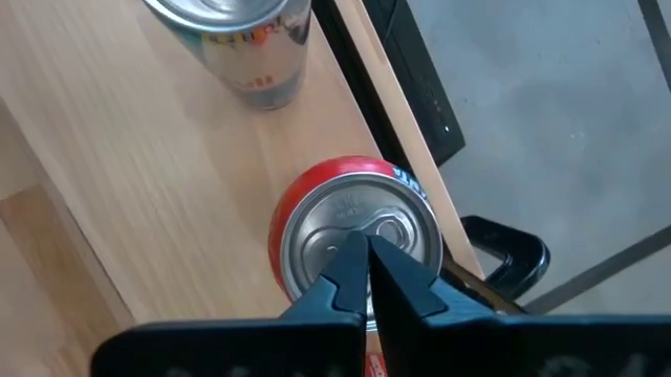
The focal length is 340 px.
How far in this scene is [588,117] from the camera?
48.81 inches

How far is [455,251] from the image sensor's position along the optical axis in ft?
0.864

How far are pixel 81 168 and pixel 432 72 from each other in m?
0.609

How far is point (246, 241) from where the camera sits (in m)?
0.231

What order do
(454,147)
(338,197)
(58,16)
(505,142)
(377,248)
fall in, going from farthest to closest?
(505,142), (454,147), (58,16), (338,197), (377,248)

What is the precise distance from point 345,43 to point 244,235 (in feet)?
0.501

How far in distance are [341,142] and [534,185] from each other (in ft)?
4.004

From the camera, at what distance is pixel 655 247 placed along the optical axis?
1.309m

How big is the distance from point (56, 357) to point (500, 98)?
129.6 centimetres

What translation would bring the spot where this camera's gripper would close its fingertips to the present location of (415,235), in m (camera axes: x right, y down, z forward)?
(0.015, -0.003, 0.011)

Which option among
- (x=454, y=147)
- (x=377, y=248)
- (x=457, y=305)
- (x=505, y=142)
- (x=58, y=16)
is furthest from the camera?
(x=505, y=142)

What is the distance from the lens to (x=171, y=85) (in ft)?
0.714

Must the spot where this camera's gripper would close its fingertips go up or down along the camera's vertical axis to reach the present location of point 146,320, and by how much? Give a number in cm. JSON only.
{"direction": "down", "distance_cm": 7.0}

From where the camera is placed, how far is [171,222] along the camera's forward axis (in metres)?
0.224

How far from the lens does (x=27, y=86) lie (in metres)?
0.208

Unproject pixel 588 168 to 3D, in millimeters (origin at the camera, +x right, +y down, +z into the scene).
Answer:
(919, -83, 1254)

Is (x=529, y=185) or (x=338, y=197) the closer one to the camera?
(x=338, y=197)

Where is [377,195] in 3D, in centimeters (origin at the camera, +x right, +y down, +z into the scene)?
(1.3, 0.2, 12.0)

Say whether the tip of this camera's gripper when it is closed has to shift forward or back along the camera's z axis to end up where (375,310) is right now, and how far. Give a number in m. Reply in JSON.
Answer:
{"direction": "back", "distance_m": 0.019}

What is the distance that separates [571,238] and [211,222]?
141.6cm

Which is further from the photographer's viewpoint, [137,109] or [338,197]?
[137,109]

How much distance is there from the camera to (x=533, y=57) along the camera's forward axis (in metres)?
1.197

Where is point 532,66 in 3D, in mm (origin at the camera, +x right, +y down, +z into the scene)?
(676, -441, 1198)

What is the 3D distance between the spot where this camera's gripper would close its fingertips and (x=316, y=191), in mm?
28

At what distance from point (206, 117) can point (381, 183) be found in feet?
0.499

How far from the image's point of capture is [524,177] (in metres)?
1.224

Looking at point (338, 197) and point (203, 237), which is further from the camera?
point (203, 237)
